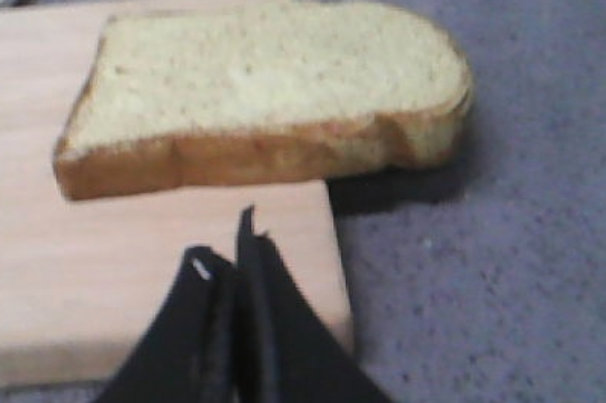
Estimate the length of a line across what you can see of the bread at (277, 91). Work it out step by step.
Real size ≈ 14.0 cm
Opposite edges: (73, 109), (471, 75)
Size in pixels = √((471 - 73)² + (109 - 75)²) = 399 px
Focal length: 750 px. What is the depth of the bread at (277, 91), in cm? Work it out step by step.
Depth = focal length × real size / size in pixels = 750 × 14.0 / 399 = 26.3 cm
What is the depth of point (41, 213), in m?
0.244
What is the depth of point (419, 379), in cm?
19.1
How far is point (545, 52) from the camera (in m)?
0.345
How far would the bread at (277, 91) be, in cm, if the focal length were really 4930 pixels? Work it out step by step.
Depth = focal length × real size / size in pixels = 4930 × 14.0 / 399 = 173.0 cm
